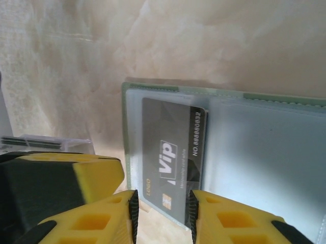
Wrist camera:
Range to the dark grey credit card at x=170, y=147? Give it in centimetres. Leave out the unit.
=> 13.5
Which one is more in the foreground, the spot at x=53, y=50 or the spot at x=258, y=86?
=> spot at x=258, y=86
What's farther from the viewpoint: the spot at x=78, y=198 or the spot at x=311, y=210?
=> spot at x=78, y=198
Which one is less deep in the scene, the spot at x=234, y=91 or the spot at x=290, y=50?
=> spot at x=290, y=50
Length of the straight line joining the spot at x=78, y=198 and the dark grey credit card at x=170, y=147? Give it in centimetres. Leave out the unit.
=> 6.4
